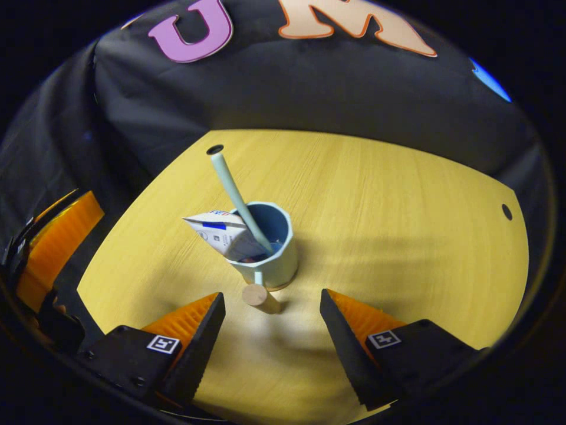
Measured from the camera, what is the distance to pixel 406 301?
0.586 feet

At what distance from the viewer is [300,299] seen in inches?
8.21

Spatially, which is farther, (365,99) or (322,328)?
(365,99)

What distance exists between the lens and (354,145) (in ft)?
1.359

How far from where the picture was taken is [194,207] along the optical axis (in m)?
0.343

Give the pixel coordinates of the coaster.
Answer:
(279, 287)

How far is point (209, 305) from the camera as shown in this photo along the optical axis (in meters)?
0.114

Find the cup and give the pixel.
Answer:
(276, 260)

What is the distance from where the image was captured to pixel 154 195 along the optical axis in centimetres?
39.6

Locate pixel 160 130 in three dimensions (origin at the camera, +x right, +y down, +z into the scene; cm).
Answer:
(-39.8, -31.6, 47.3)

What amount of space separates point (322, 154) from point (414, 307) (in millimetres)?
375

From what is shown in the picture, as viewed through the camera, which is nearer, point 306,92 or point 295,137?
point 306,92

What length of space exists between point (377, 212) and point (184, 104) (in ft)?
1.942

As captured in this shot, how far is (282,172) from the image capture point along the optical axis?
0.374m

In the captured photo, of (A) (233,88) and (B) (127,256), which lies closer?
(B) (127,256)

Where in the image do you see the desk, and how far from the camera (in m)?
[376,195], 0.301 m

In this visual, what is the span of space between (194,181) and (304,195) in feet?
0.852

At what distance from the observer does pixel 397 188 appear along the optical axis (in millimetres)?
306

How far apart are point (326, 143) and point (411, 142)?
230 millimetres

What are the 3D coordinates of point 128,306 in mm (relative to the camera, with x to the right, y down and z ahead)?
(-270, 188, 206)

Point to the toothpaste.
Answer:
(223,235)
